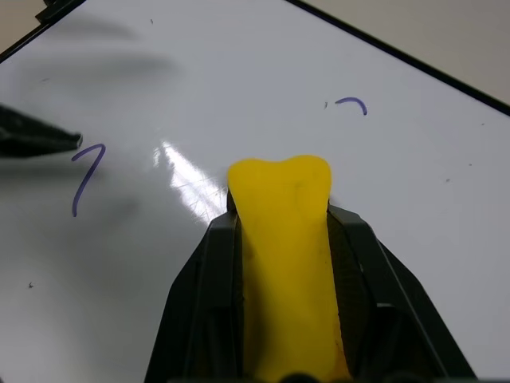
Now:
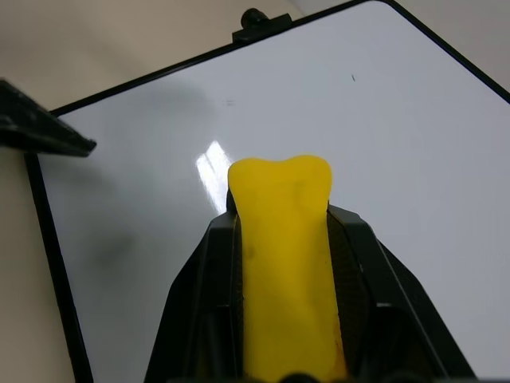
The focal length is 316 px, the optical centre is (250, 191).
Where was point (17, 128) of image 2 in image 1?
on the gripper
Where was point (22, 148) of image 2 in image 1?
on the gripper
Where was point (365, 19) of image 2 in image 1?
out of view
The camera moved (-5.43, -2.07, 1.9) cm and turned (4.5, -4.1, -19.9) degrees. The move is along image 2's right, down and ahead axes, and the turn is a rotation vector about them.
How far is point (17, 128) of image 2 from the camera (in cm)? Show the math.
In image 1: it moves with the camera, so can't triangulate
Depth: about 7.5 cm
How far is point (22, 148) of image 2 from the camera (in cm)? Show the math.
In image 1: it moves with the camera, so can't triangulate
Depth: about 8.0 cm
